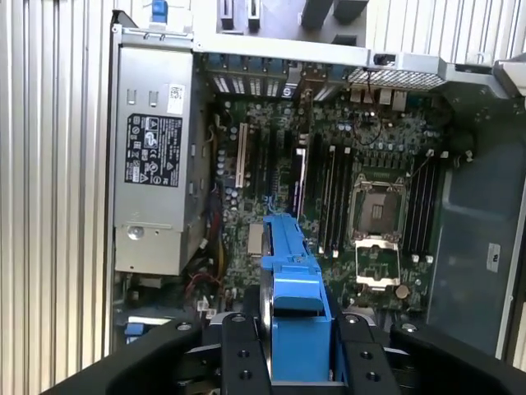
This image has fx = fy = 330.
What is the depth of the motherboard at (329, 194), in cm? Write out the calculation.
Real span ≈ 30.6 cm
Endpoints: (219, 186), (434, 203)
Apparent span = sqrt((434 - 219)^2 + (203 - 186)^2) = 216 px
Depth = focal length * real span / apparent span = 330 * 30.6 / 216 = 46.8 cm
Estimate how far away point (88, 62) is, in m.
0.445
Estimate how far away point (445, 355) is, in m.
0.096
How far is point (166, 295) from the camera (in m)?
0.387
